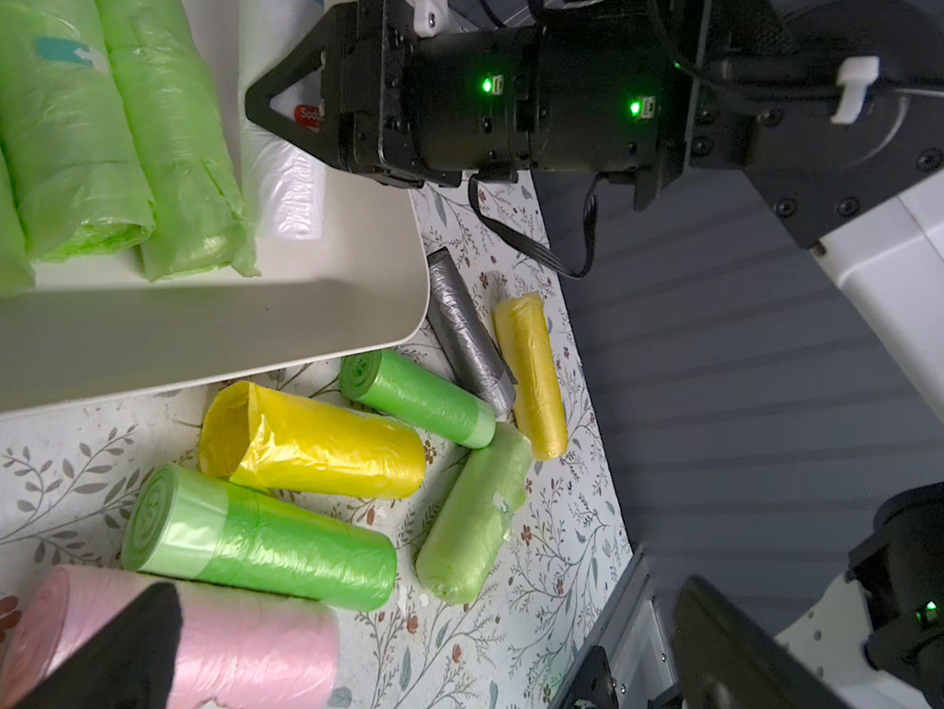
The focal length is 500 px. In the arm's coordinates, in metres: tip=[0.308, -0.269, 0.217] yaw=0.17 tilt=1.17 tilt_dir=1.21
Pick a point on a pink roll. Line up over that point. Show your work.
Pink roll: at (257, 652)
Going straight down, the gripper lands at: (103, 592)
Error right in the picture ≈ 0.066 m
Error up in the picture ≈ -0.023 m
Picture right, in the arm's axes = (cos(yaw), sin(yaw)) = (cos(0.17), sin(0.17)) = (0.986, 0.169)
Picture up, in the arm's axes = (-sin(yaw), cos(yaw)) = (-0.169, 0.986)
Move = error right × picture right + error up × picture up = 0.066 × (0.986, 0.169) + (-0.023) × (-0.169, 0.986) = (0.069, -0.012) m
New position = tip + move = (0.308, -0.269) + (0.069, -0.012) = (0.377, -0.281) m
Length of the move = √(0.069² + (-0.012)²) = 0.070 m
Lined up before moving (within 0.02 m)? 0.070 ≥ 0.02, so no
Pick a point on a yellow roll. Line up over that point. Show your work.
Yellow roll: at (277, 442)
Going straight down, the gripper lands at: (103, 592)
Error right in the picture ≈ 0.062 m
Error up in the picture ≈ 0.062 m
Picture right, in the arm's axes = (cos(yaw), sin(yaw)) = (cos(0.17), sin(0.17)) = (0.986, 0.169)
Picture up, in the arm's axes = (-sin(yaw), cos(yaw)) = (-0.169, 0.986)
Move = error right × picture right + error up × picture up = 0.062 × (0.986, 0.169) + 0.062 × (-0.169, 0.986) = (0.051, 0.072) m
New position = tip + move = (0.308, -0.269) + (0.051, 0.072) = (0.359, -0.197) m
Length of the move = √(0.051² + 0.072²) = 0.088 m
Lined up before moving (within 0.02 m)? 0.088 ≥ 0.02, so no
